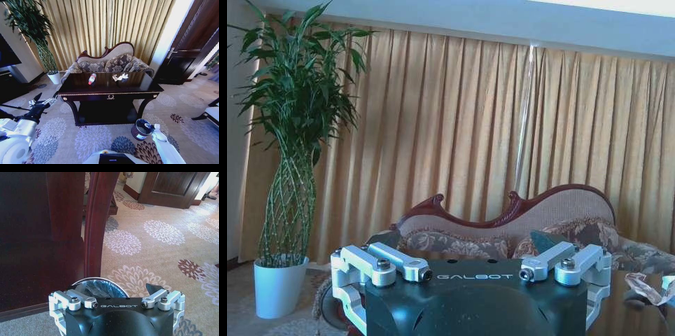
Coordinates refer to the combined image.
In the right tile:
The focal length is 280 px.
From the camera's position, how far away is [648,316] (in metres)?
0.602

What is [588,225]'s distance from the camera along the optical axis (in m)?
1.831

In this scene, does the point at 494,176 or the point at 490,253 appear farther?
the point at 494,176

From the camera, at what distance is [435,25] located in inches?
92.23

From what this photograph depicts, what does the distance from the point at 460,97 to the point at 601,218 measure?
1.581m

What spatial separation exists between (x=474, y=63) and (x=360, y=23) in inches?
43.49

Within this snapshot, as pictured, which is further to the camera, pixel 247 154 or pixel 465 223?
pixel 247 154

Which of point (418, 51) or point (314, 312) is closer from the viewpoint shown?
point (314, 312)

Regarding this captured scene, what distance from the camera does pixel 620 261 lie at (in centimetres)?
157.0

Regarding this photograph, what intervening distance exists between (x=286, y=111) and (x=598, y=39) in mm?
2461

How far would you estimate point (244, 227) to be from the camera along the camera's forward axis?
8.278 ft

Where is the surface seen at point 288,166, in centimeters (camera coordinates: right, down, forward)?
(-110.3, -3.7, 185.5)

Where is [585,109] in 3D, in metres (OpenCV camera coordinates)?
(1.312, -0.610, 2.691)

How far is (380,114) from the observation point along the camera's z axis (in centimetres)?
260.0

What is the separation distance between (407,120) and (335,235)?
127.7cm

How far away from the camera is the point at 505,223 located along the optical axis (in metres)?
2.083

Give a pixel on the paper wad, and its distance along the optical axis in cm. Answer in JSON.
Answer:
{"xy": [647, 288], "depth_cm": 69.2}

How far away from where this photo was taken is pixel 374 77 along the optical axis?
8.509 feet
